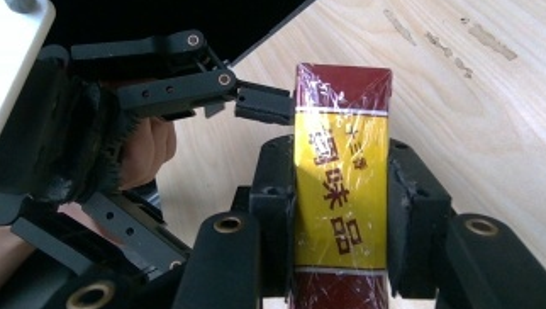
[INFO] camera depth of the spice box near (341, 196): 8.8 cm
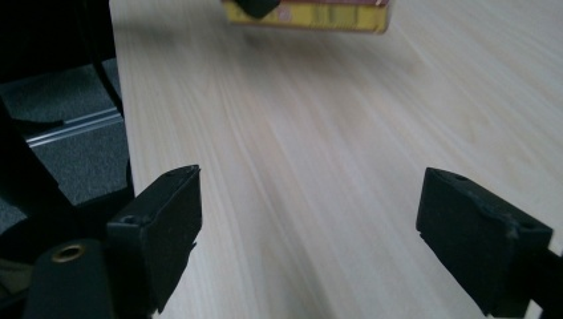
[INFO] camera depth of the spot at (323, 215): 18.4 cm
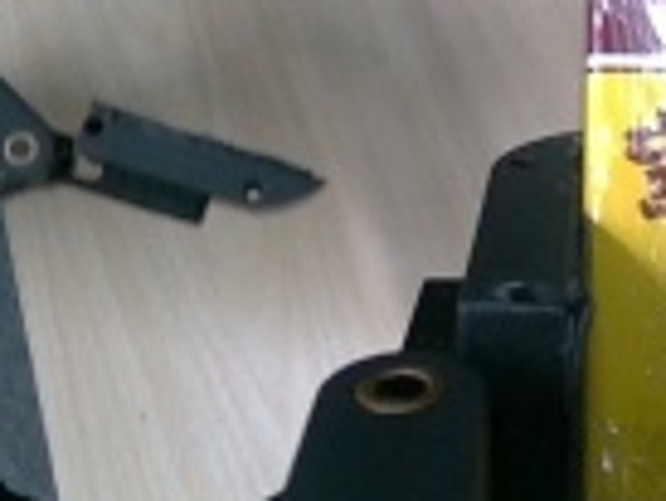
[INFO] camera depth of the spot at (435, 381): 7.4 cm
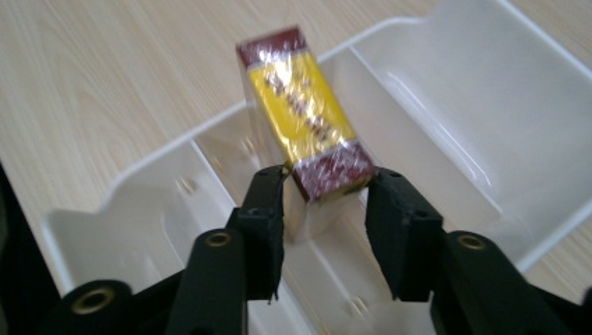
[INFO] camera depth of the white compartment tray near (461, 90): 20.1 cm
